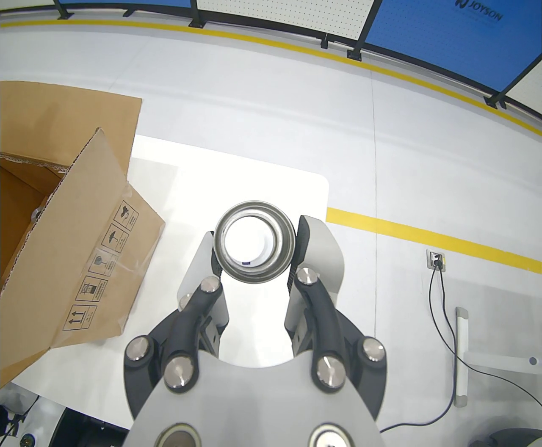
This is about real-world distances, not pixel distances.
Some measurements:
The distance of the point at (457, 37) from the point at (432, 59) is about 24 centimeters.
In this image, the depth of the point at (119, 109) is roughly 29 centimeters.
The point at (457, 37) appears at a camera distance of 146 centimeters.
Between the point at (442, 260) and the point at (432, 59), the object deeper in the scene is the point at (432, 59).
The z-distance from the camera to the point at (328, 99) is 151 centimeters.
